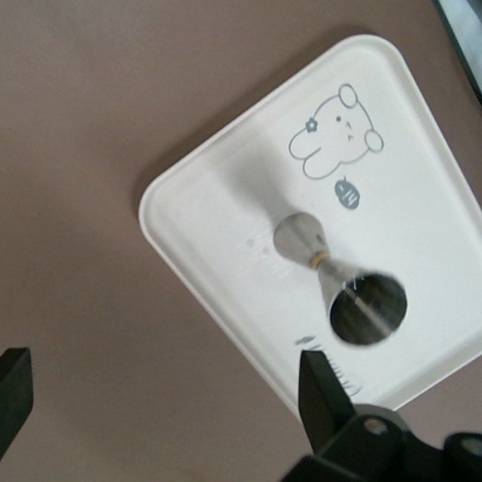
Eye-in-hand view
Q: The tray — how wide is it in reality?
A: 23cm
